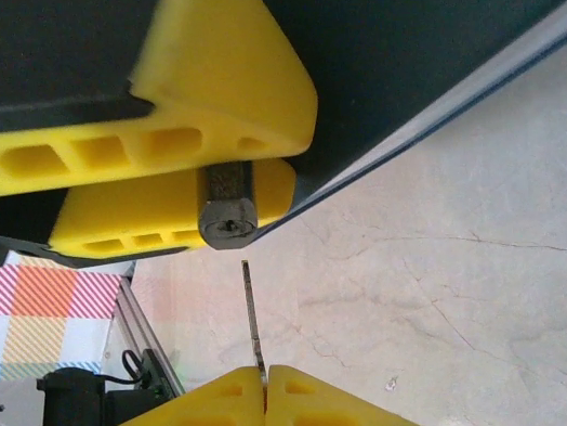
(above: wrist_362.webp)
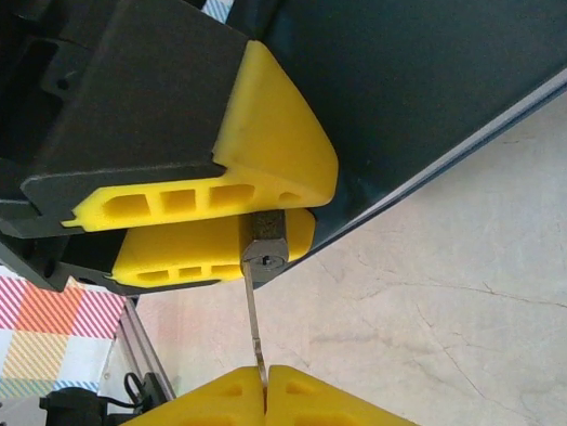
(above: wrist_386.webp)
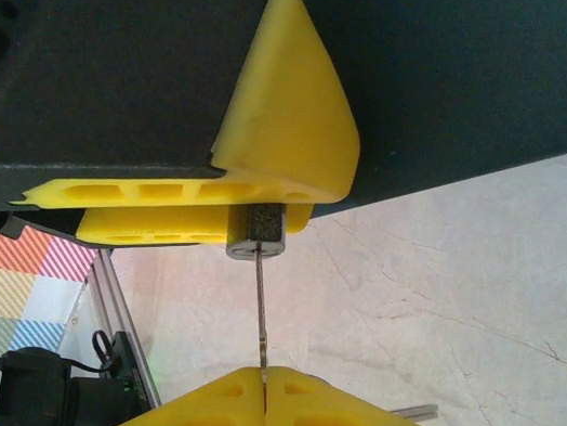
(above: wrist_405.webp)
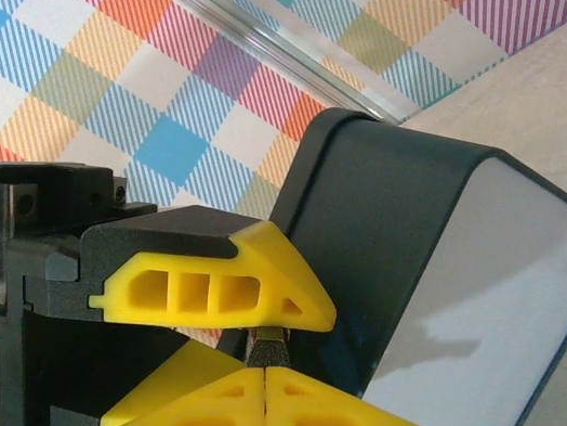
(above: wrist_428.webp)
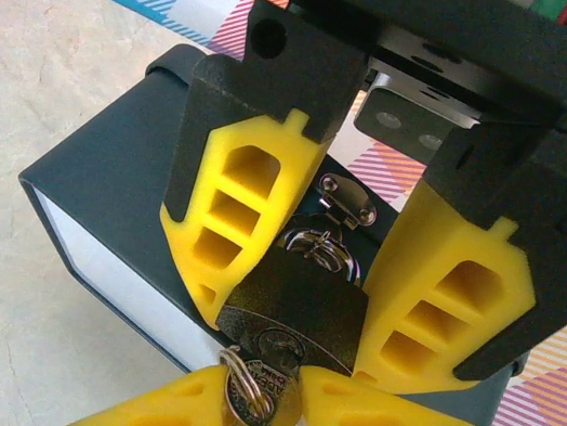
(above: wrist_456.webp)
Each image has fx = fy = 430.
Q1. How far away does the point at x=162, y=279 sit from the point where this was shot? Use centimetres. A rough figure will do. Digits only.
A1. 12

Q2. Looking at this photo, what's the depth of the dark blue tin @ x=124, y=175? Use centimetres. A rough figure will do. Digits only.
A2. 13

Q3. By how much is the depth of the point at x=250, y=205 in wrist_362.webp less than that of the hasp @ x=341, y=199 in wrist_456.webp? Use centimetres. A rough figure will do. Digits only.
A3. 5

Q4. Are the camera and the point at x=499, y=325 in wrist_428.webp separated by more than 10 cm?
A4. Yes.

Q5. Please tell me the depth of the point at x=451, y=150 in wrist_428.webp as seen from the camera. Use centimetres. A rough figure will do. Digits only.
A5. 12

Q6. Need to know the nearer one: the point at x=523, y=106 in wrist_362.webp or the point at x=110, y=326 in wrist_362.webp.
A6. point at x=523, y=106 in wrist_362.webp

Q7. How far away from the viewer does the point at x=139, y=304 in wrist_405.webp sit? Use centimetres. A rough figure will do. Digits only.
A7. 50

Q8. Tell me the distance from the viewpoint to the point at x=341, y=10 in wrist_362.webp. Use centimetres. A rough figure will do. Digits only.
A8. 8

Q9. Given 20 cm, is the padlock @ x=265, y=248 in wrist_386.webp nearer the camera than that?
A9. Yes.

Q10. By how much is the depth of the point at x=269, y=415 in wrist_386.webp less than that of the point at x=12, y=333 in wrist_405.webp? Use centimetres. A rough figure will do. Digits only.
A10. 60

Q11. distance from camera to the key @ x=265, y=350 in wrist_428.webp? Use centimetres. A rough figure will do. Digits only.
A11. 10

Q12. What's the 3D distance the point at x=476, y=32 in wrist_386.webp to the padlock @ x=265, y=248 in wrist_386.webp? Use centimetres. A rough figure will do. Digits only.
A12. 7

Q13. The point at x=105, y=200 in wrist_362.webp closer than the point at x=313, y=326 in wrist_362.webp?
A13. Yes.

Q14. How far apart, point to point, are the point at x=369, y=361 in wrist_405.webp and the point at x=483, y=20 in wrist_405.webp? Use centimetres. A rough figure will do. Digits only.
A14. 21

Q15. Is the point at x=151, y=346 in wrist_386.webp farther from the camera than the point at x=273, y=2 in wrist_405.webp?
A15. Yes.

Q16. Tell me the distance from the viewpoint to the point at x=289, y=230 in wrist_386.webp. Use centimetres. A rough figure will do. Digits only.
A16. 12

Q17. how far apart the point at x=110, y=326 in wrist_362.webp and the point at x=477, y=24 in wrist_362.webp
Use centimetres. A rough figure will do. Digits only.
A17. 79

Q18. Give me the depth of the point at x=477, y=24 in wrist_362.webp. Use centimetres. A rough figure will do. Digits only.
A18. 6

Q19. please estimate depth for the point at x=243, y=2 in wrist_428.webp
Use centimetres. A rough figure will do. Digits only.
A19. 70

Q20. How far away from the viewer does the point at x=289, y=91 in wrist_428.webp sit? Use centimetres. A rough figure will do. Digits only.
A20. 75

